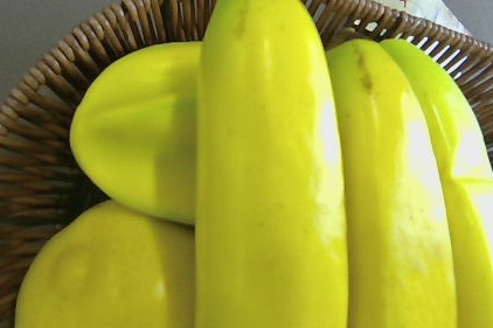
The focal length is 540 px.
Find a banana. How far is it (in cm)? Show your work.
Location: (271, 270)
Edge pixels: (197, 178), (341, 182)
Size in pixels = √((341 - 197)² + (182 - 178)²) = 144 px
True size ≈ 3.9 cm
Distance = focal length · true size / size in pixels = 540 · 3.9 / 144 = 14.6 cm
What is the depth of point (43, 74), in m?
0.190
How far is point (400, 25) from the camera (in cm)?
22.9
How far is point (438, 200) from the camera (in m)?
0.155
